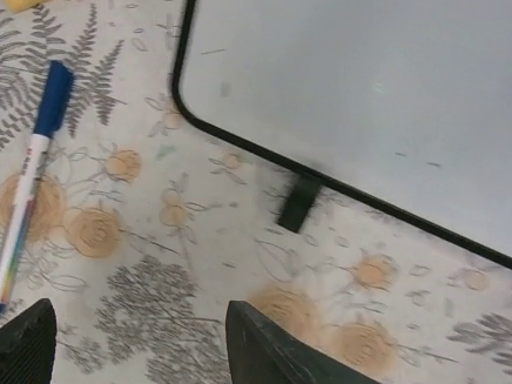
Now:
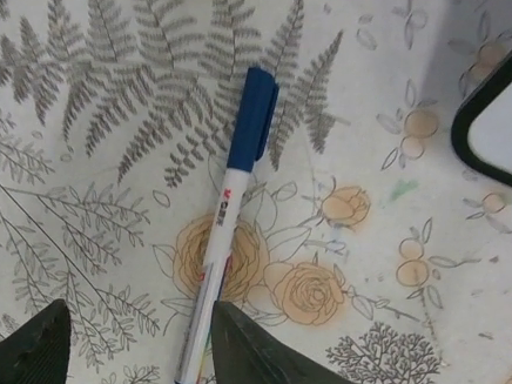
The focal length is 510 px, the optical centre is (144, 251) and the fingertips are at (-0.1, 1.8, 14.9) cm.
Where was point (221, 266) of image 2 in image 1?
[22, 207]
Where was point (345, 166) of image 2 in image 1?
[123, 134]
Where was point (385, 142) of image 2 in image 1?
[152, 117]
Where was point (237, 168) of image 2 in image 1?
[39, 133]
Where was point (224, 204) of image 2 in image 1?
[27, 159]
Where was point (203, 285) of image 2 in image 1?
[10, 224]
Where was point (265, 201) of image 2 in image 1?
[64, 161]
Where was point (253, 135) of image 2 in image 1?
[50, 110]
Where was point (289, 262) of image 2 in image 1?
[80, 207]
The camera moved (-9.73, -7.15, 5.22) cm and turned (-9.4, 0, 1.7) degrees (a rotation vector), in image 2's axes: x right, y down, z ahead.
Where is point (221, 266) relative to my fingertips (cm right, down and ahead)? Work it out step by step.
Same point in image 1: (22, 207)
Lens distortion: small
Without the rotation = (22, 207) rotated by (9.4, 0, -1.7) degrees = (16, 125)
Parallax in x = 16 - 221 = -205 px
Pixels from centre = 16 - 144 = -128 px
Depth = (focal length · move right - pixels from centre · move ahead) / parallax = (510 · (-9.73) - (-128) · 5.22) / (-205) = (-4962.3 - (-668.16)) / (-205) = -4294.14 / (-205) = 20.9 cm
Right of the camera = (x - centre x) · depth / focal length = (221 - 144) · 20.9 / 510 = 3.2 cm
Down from the camera = (y - centre y) · depth / focal length = (266 - 251) · 20.9 / 510 = 0.6 cm
Offset = (right, down, depth) - fingertips = (3.2, 0.6, 20.9) - (-0.1, 1.8, 14.9) = (3.3, -1.2, 6.0) cm
If I closed now, would that point be between the fingertips? no
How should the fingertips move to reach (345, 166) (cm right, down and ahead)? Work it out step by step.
Same point in image 1: (123, 134)
Lens distortion: small
Without the rotation = (123, 134) rotated by (9.4, 0, -1.7) degrees = (117, 42)
Parallax in x = 117 - 345 = -228 px
Pixels from centre = 117 - 144 = -27 px
Depth = (focal length · move right - pixels from centre · move ahead) / parallax = (510 · (-9.73) - (-27) · 5.22) / (-228) = (-4962.3 - (-140.94)) / (-228) = -4821.36 / (-228) = 21.1 cm
Right of the camera = (x - centre x) · depth / focal length = (345 - 144) · 21.1 / 510 = 8.3 cm
Down from the camera = (y - centre y) · depth / focal length = (166 - 251) · 21.1 / 510 = -3.5 cm
Offset = (right, down, depth) - fingertips = (8.3, -3.5, 21.1) - (-0.1, 1.8, 14.9) = (8.4, -5.3, 6.2) cm
If I closed now, would that point be between the fingertips? no
